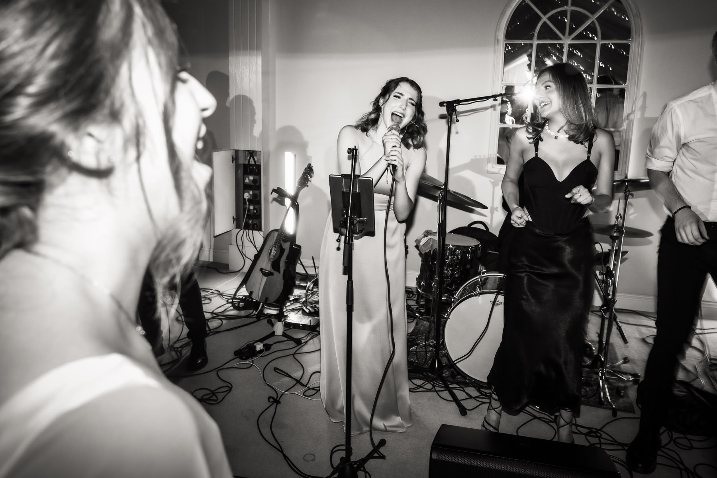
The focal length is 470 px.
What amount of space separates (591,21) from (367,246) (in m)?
4.26

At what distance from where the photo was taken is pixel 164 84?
613 millimetres

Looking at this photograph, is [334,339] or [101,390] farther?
[334,339]

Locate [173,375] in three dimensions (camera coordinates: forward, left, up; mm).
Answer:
(3477, 1354, -1003)

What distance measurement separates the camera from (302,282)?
5961mm

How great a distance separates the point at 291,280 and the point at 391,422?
6.70 feet

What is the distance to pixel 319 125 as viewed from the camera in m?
6.07

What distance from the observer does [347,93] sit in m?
5.91

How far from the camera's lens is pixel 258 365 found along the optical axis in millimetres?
3732

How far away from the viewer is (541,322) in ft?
8.19

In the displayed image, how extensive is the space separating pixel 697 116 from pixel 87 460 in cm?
279

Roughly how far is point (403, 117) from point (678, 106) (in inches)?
53.3

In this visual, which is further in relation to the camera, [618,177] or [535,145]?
[618,177]

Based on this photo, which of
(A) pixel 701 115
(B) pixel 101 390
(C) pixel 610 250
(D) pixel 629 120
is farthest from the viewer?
(D) pixel 629 120

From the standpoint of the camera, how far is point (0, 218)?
1.72 ft

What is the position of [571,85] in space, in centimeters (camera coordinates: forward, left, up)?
(247, -111, 80)

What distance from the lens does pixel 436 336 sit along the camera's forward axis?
11.1ft

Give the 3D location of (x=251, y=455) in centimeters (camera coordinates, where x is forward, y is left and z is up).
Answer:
(262, 59, -119)

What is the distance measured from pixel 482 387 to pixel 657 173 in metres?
1.79

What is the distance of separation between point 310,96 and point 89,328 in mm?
5881

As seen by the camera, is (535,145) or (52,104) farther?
(535,145)

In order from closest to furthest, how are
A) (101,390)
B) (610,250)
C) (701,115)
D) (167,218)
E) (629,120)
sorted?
(101,390) → (167,218) → (701,115) → (610,250) → (629,120)

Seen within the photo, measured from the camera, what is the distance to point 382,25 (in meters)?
5.64
